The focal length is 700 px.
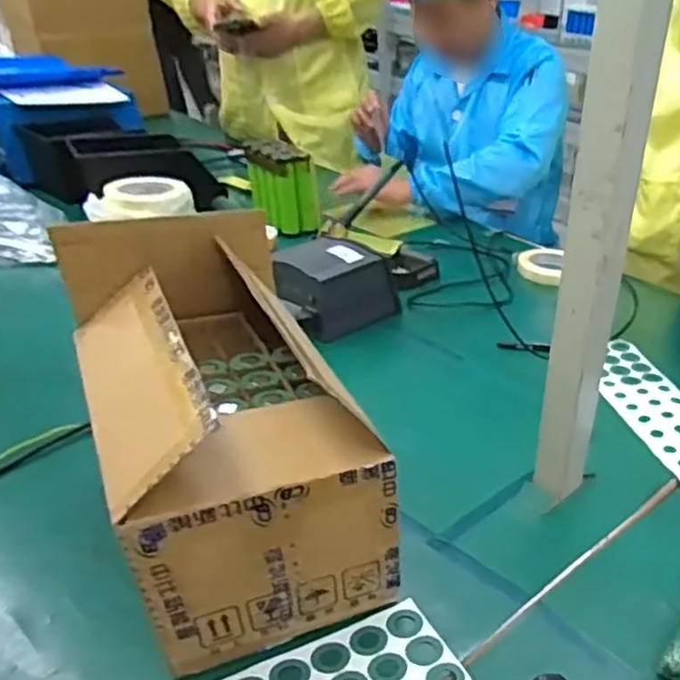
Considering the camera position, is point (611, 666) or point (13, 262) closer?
point (611, 666)

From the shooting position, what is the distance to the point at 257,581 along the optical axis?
0.537 metres

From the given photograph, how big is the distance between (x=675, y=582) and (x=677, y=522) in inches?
3.39

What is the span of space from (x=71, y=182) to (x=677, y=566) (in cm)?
138.7

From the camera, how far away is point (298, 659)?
1.821ft

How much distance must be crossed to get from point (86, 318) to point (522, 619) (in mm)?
486

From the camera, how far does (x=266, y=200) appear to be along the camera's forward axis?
1.481 metres

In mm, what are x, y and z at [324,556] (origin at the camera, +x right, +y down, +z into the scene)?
(-11, 174, 547)

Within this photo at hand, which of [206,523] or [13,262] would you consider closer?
[206,523]

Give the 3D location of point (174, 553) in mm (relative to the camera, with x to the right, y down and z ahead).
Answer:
(-111, 154, 508)

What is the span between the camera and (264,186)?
1.476 meters

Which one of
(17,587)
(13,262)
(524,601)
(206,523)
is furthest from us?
(13,262)

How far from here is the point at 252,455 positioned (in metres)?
0.550

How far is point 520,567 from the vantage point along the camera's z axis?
2.041 feet

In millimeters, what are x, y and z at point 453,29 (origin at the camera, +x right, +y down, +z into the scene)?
(249, -593, 1541)

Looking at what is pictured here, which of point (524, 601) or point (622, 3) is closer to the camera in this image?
point (622, 3)

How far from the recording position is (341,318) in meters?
1.101

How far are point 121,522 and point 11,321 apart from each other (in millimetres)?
850

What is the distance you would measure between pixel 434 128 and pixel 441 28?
0.976ft

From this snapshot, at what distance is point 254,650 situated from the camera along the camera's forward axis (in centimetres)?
56.4

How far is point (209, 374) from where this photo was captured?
68.9 centimetres

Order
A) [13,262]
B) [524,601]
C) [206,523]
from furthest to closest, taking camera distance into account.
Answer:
[13,262], [524,601], [206,523]

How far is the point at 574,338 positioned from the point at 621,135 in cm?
17.1
